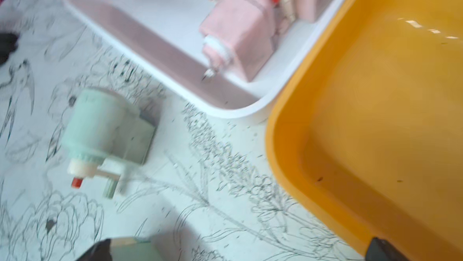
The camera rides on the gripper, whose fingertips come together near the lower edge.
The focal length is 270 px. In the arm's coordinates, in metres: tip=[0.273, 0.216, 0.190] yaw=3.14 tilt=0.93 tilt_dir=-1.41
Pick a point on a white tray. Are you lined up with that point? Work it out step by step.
White tray: at (136, 5)
Spot straight below the gripper: (283, 249)
Offset right in the image ≈ -0.214 m
Offset up in the image ≈ 0.329 m
Image right, in the arm's axes = (cos(yaw), sin(yaw)) = (cos(3.14), sin(3.14)) = (-1.000, 0.002)
Image up, in the arm's axes = (-sin(yaw), cos(yaw)) = (-0.002, -1.000)
Move = offset right · image right + offset up · image up = -0.214 · (-1.000, 0.002) + 0.329 · (-0.002, -1.000) = (0.213, -0.329) m
Goal = tip + move = (0.273, 0.216) + (0.213, -0.329) = (0.486, -0.113) m
Distance to move = √(0.213² + (-0.329)²) = 0.392 m
Lined up (within 0.02 m)? 0.392 ≥ 0.02, so no
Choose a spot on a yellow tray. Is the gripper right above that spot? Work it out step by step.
Yellow tray: at (447, 127)
Spot straight below the gripper: (283, 249)
Offset right in the image ≈ 0.166 m
Offset up in the image ≈ 0.100 m
Image right, in the arm's axes = (cos(yaw), sin(yaw)) = (cos(3.14), sin(3.14)) = (-1.000, 0.002)
Image up, in the arm's axes = (-sin(yaw), cos(yaw)) = (-0.002, -1.000)
Move = offset right · image right + offset up · image up = 0.166 · (-1.000, 0.002) + 0.100 · (-0.002, -1.000) = (-0.166, -0.100) m
Goal = tip + move = (0.273, 0.216) + (-0.166, -0.100) = (0.107, 0.116) m
Distance to move = √((-0.166)² + (-0.100)²) = 0.194 m
Lined up (within 0.02 m)? 0.194 ≥ 0.02, so no
